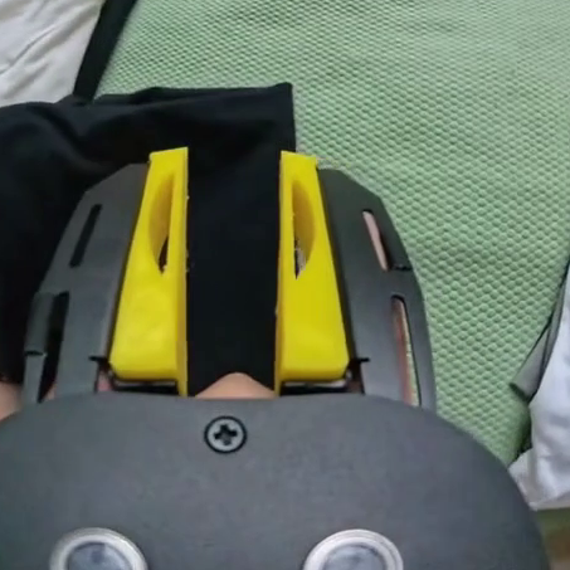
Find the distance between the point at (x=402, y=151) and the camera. 27.1cm
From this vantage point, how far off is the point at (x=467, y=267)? 26.0cm
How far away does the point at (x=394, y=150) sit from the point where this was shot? 27.2cm
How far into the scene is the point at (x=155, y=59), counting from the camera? 30.4cm
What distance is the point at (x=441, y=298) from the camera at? 26.5cm
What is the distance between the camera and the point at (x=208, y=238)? 28.3cm
